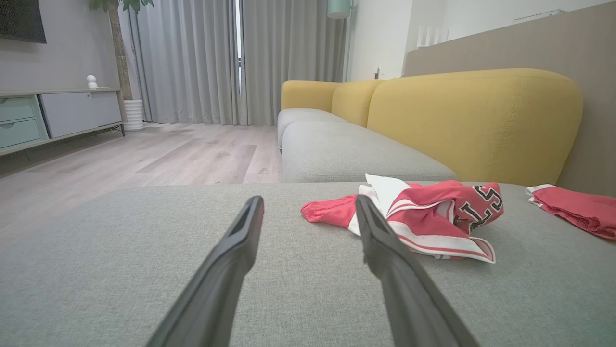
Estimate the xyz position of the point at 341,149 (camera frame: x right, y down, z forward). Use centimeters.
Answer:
(12.2, -12.6, 85.2)

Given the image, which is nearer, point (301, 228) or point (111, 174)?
point (301, 228)

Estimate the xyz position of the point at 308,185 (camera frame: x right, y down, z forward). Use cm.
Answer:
(0.1, 0.4, 48.8)

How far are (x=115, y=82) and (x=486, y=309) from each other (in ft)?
12.628

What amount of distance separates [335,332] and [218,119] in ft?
12.530

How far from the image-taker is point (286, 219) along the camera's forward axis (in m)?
0.347

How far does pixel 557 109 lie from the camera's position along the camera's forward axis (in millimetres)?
652

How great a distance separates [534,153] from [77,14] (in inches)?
146.34

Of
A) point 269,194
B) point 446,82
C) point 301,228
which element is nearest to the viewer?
point 301,228

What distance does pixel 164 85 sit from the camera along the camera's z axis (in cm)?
333.5

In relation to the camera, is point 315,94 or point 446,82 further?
point 315,94

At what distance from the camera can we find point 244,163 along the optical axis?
183.1cm

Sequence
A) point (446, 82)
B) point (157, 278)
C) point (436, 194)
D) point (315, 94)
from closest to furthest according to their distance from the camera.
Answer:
point (157, 278)
point (436, 194)
point (446, 82)
point (315, 94)

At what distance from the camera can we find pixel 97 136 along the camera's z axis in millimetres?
2463

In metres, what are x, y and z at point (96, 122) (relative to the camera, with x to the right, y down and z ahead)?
(-1.940, -0.568, 2.080)

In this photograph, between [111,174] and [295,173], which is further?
[111,174]

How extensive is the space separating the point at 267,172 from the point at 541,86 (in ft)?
4.676

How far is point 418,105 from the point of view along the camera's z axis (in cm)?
108.2

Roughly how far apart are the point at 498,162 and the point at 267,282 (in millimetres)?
804

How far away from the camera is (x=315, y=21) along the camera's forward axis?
3280 millimetres

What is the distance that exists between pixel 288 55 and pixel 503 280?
3746 millimetres

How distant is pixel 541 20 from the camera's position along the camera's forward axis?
822 millimetres

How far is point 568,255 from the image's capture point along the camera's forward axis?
0.300 meters
